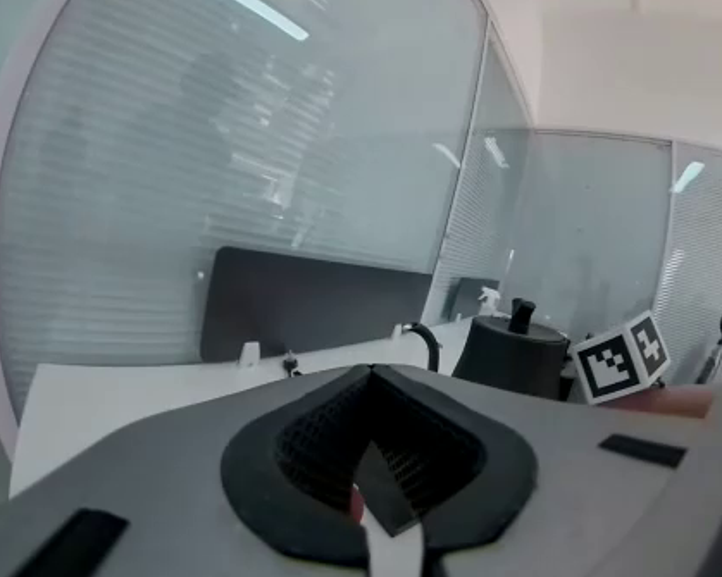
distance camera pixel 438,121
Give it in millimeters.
Somewhere near 796 millimeters.
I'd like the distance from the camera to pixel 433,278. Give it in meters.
The camera is 1.093 meters from pixel 433,278.
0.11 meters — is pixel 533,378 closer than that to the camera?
no
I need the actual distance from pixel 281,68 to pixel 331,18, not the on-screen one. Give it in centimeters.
20.2 centimeters or so.
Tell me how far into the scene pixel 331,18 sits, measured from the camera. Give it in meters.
The depth is 0.404 meters.
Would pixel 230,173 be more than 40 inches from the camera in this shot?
no
